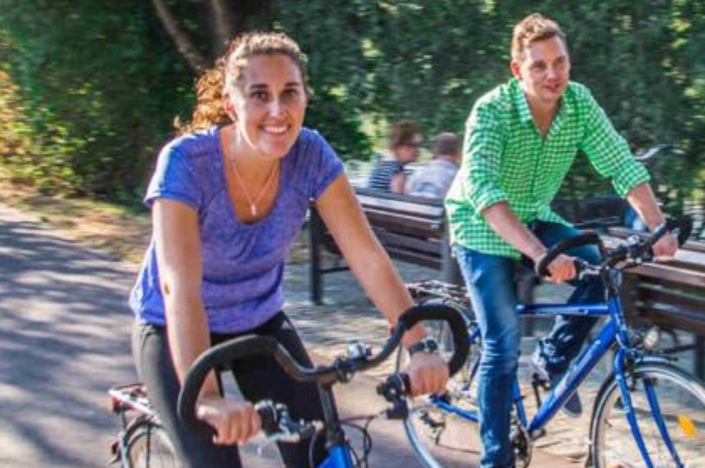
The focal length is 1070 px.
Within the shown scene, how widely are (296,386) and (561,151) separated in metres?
2.02

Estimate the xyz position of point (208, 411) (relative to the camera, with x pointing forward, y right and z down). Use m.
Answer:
(2.34, -0.30, 0.37)

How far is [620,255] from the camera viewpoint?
4089mm

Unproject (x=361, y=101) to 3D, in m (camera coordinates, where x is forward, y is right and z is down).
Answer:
(10.99, 0.10, -1.37)

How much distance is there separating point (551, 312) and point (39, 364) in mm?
4034

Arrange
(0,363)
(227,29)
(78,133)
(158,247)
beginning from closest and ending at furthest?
(158,247)
(0,363)
(227,29)
(78,133)

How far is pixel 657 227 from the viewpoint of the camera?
417cm

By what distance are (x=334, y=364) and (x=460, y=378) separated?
293 cm

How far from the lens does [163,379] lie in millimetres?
2885

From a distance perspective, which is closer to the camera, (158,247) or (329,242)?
(158,247)

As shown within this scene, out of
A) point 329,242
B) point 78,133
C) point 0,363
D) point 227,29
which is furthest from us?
point 78,133

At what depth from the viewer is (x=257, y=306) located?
3039 mm

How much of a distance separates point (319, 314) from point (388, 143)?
228 centimetres

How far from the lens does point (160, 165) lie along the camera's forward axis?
2803mm

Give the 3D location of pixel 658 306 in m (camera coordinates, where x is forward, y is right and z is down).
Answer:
(5.74, 1.67, 0.39)

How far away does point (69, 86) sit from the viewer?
1584cm

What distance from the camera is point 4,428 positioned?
6.02m

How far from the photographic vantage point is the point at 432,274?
27.8 feet

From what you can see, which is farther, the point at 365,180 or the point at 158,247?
the point at 365,180

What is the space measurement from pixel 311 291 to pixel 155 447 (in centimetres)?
575

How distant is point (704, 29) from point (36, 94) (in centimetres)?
1062

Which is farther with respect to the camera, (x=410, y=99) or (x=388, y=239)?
(x=410, y=99)

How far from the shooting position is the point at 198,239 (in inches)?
110
